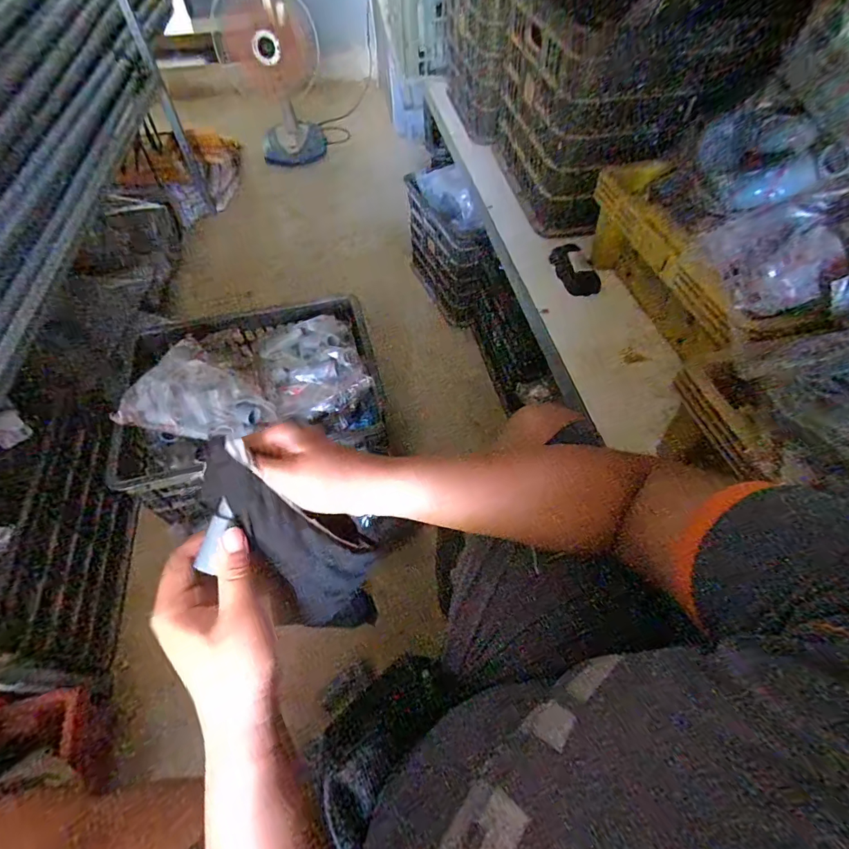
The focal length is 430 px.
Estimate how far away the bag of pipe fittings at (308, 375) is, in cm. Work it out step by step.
Endpoints: (263, 388), (360, 356)
Physical size ~ 20.0 cm
Apparent size = sqrt((360 - 263)**2 + (388 - 356)**2) = 102 px
Distance = focal length * physical size / apparent size = 430 * 20.0 / 102 = 84.3 cm
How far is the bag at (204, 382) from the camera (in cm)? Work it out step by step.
Endpoints: (112, 416), (277, 416)
Physical size ~ 28.2 cm
Apparent size = 277 - 112 = 165 px
Distance = focal length * physical size / apparent size = 430 * 28.2 / 165 = 73.5 cm
